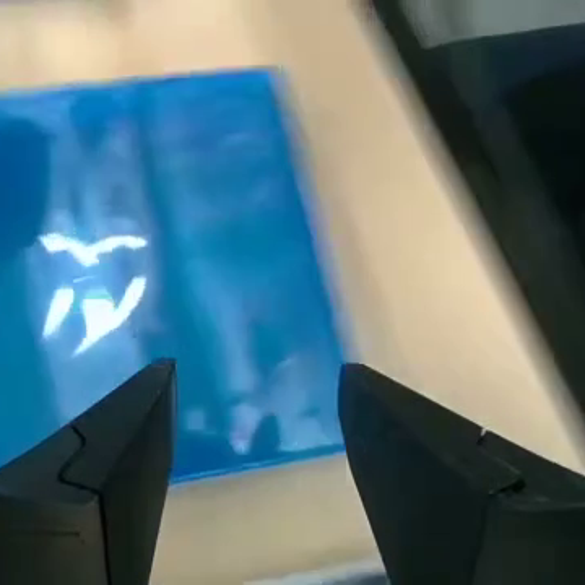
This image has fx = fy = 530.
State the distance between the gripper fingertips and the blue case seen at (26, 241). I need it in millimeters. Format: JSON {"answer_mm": 102}
